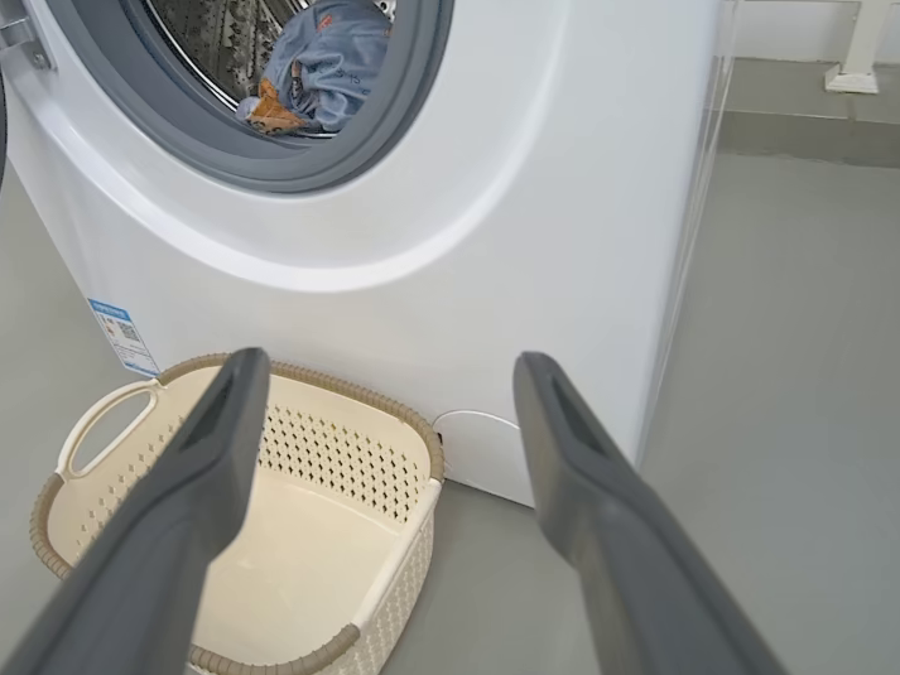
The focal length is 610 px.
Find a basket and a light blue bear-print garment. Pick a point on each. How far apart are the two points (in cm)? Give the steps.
Basket: at (313, 584), depth ≈ 50.0 cm
Light blue bear-print garment: at (325, 63), depth ≈ 49.0 cm
Offset across the image ≈ 42.4 cm
Depth offset = 50.0 − 49.0 = 1.0 cm
Distance = √(offset across the image² + depth offset²) = √(42.4² + 1.0²) = 42.4 cm
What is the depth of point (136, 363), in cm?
69.8
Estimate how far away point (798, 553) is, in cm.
44.2
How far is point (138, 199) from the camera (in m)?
0.526
